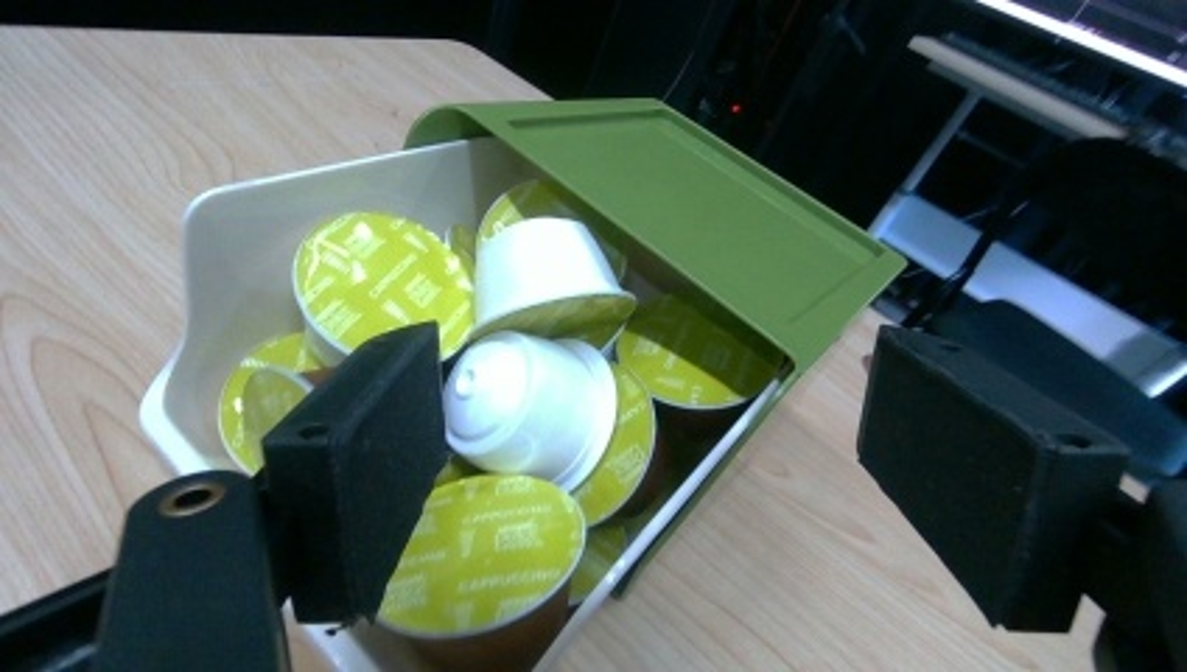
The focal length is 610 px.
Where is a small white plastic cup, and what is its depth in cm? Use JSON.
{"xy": [530, 385], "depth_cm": 16.5}
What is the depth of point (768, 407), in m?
0.152
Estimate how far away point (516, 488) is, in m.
0.155
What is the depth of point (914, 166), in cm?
176.4
